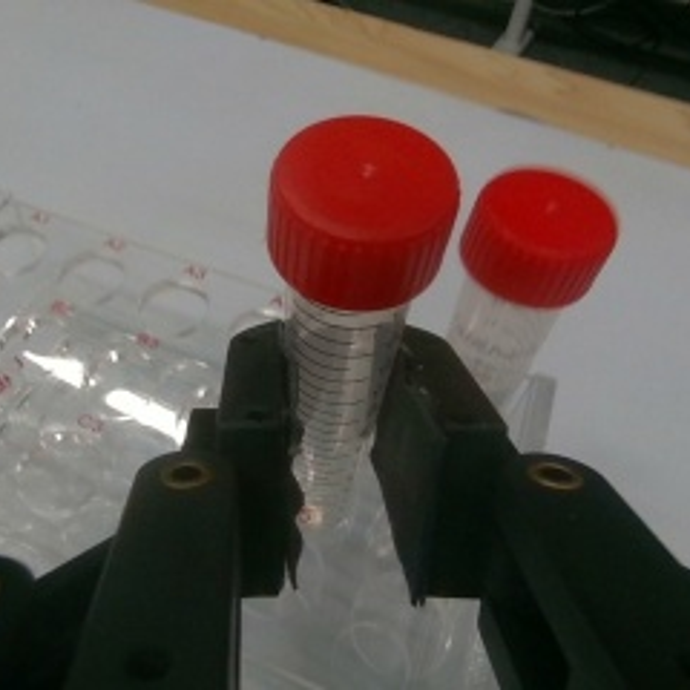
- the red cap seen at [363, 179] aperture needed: 18 millimeters
